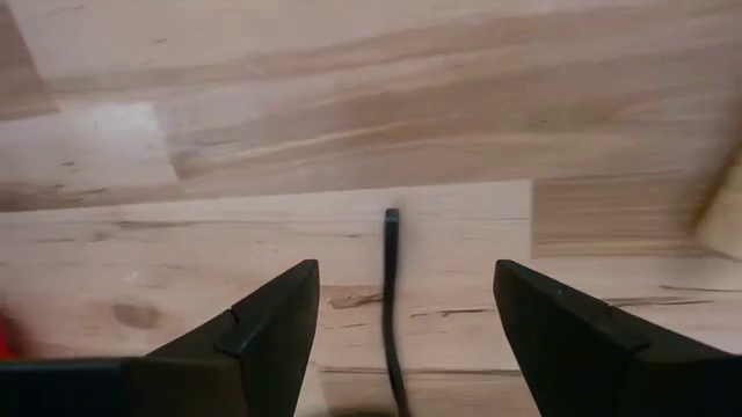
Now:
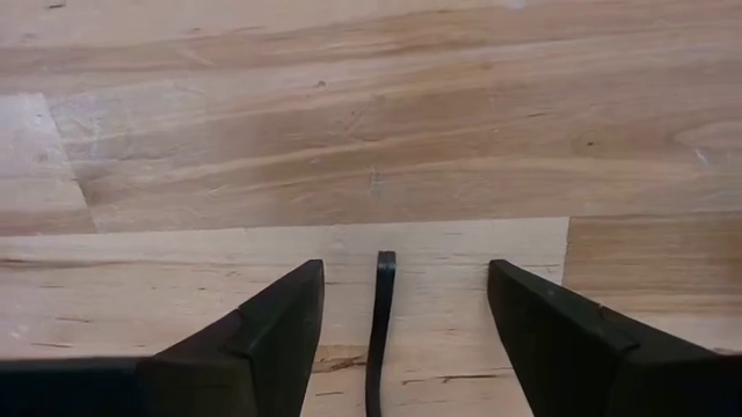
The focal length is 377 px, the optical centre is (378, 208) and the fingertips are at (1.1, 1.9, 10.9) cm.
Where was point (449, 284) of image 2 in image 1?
[443, 235]
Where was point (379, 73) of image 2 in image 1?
[379, 76]
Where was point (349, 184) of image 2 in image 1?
[364, 158]
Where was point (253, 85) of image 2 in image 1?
[292, 88]
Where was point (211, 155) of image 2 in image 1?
[265, 140]
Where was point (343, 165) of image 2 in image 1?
[359, 144]
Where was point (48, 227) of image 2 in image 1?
[151, 197]
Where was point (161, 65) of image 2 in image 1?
[230, 77]
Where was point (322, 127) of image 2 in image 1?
[342, 117]
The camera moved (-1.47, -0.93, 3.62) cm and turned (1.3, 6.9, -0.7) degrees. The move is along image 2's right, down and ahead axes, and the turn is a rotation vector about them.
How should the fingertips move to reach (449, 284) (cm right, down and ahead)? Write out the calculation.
In image 1: (443, 235)
Lens distortion: small
Without the rotation = (443, 235) rotated by (-1.3, -6.9, 0.7) degrees = (397, 244)
Disparity in x = 397 - 449 = -52 px
Pixels from centre = 397 - 378 = 19 px
Depth = (focal length * move right - pixels from centre * move ahead) / disparity = (377 * (-1.47) - 19 * 3.62) / (-52) = (-554.19 - 68.78) / (-52) = -622.97 / (-52) = 12.0 cm
Right of the camera = (x - centre x) * depth / focal length = (449 - 378) * 12.0 / 377 = 2.3 cm
Down from the camera = (y - centre y) * depth / focal length = (284 - 208) * 12.0 / 377 = 2.4 cm
Offset = (right, down, depth) - fingertips = (2.3, 2.4, 12.0) - (1.1, 1.9, 10.9) = (1.2, 0.5, 1.1) cm
Between the fingers? maybe
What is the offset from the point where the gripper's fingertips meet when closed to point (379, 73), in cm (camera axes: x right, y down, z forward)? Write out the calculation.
In image 1: (379, 76)
Lens distortion: small
Without the rotation = (379, 76) rotated by (-1.3, -6.9, 0.7) degrees = (335, 84)
Disparity in x = 335 - 379 = -44 px
Pixels from centre = 335 - 378 = -43 px
Depth = (focal length * move right - pixels from centre * move ahead) / disparity = (377 * (-1.47) - (-43) * 3.62) / (-44) = (-554.19 - (-155.66)) / (-44) = -398.53 / (-44) = 9.1 cm
Right of the camera = (x - centre x) * depth / focal length = (379 - 378) * 9.1 / 377 = 0.0 cm
Down from the camera = (y - centre y) * depth / focal length = (73 - 208) * 9.1 / 377 = -3.3 cm
Offset = (right, down, depth) - fingertips = (0.0, -3.3, 9.1) - (1.1, 1.9, 10.9) = (-1.1, -5.2, -1.8) cm
Between the fingers? no
